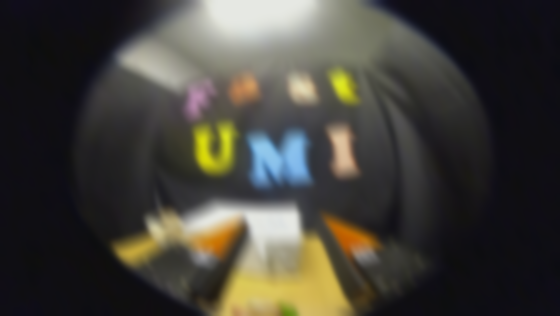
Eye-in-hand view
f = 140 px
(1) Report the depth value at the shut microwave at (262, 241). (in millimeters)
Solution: 341 mm.
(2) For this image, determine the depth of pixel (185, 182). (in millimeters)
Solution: 843 mm.
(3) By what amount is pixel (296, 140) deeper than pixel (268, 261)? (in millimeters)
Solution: 471 mm.
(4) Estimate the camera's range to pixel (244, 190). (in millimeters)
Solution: 802 mm.
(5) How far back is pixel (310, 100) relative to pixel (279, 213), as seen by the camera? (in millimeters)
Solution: 261 mm.
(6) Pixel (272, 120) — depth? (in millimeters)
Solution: 806 mm.
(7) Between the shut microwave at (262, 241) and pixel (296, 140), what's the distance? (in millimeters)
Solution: 608 mm.
